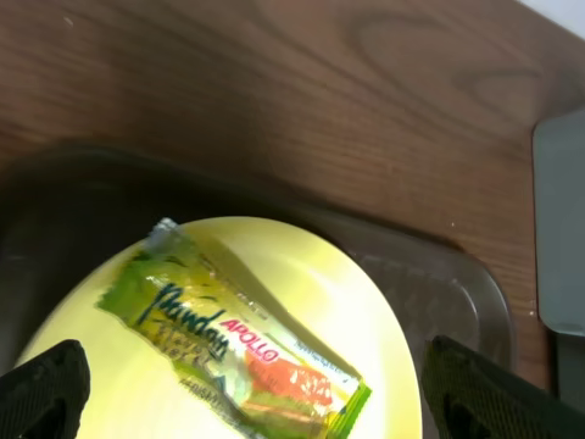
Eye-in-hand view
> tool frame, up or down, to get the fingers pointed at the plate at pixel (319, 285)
Down.
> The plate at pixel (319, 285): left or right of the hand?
Right.
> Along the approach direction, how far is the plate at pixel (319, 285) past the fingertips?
9.0 cm.
